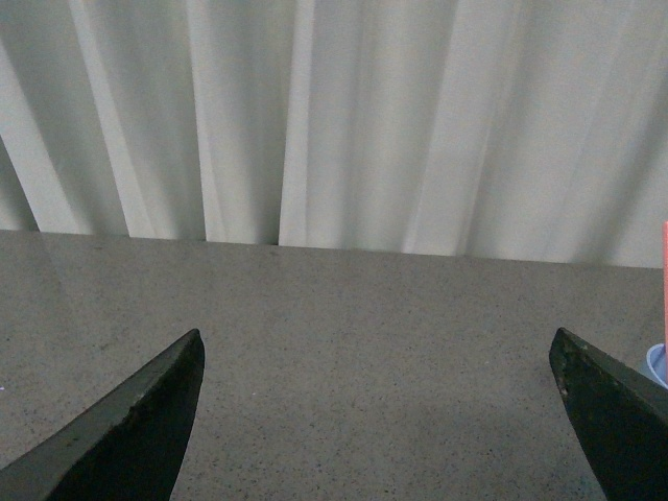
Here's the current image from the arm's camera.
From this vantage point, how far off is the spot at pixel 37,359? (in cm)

45.5 centimetres

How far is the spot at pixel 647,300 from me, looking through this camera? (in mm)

586 millimetres

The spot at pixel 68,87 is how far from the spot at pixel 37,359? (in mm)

378 millimetres

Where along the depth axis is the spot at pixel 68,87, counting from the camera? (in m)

0.582 metres

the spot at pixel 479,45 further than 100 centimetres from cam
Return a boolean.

False

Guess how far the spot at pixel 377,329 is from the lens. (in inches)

20.3 inches

